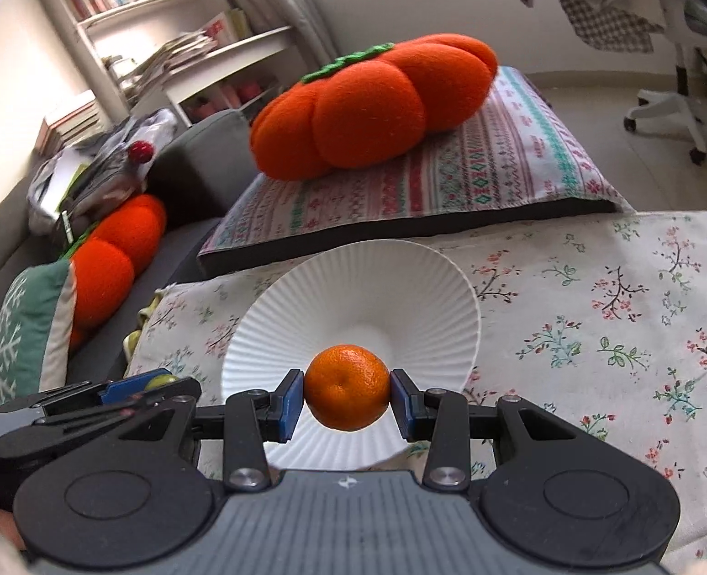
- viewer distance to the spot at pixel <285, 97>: 41.8 centimetres
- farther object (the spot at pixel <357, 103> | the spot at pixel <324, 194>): The spot at pixel <324, 194>
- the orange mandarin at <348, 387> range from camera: 12.6 centimetres
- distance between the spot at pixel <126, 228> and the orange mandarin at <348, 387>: 52.6 centimetres
